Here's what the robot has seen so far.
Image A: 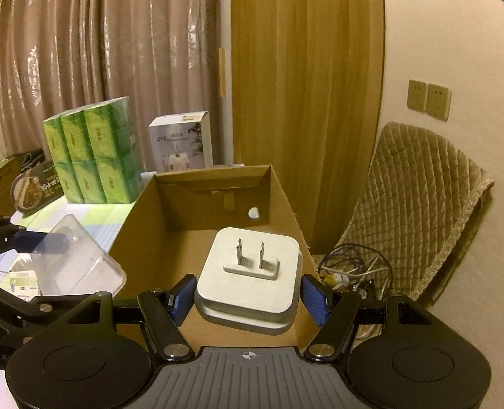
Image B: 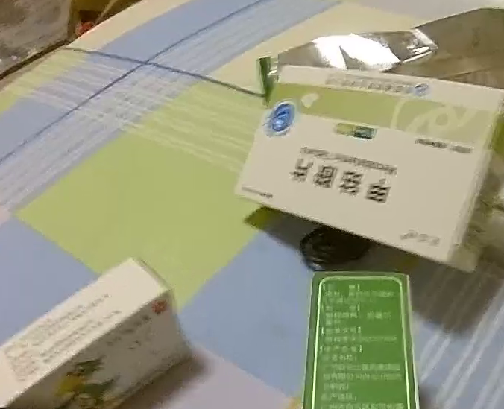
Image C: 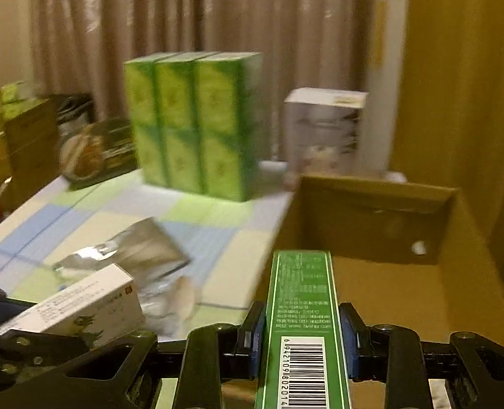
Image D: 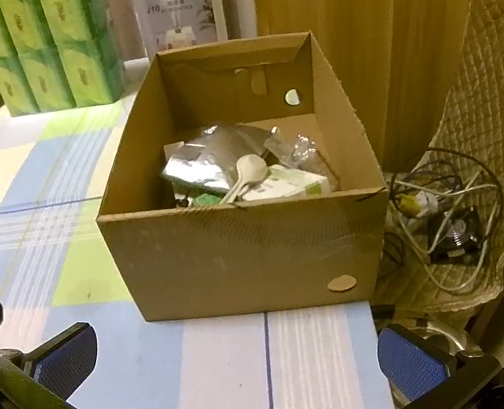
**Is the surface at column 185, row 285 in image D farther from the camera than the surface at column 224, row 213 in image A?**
no

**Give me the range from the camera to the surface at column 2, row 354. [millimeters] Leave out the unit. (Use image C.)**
126

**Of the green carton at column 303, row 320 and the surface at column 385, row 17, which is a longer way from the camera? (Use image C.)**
surface at column 385, row 17

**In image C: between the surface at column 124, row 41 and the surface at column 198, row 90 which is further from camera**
surface at column 124, row 41

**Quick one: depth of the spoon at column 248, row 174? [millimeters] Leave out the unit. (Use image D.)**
433

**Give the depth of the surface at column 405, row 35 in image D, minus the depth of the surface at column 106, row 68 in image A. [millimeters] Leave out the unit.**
-277

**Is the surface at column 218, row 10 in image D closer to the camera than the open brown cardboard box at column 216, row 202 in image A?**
no

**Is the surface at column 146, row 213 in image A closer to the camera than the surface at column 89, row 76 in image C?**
yes

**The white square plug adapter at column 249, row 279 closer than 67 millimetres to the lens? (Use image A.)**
no

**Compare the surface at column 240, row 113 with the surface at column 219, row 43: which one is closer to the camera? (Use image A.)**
surface at column 240, row 113

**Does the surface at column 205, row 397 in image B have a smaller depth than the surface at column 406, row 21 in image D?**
yes

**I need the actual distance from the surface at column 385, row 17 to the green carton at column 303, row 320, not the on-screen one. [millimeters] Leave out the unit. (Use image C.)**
1046

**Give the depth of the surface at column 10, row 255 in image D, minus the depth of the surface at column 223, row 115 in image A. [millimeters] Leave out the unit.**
-1004

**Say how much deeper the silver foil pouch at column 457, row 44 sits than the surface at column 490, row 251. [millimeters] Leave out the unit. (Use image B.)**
43

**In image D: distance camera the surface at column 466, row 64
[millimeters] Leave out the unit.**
805

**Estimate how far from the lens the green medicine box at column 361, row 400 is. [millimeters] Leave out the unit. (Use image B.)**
119

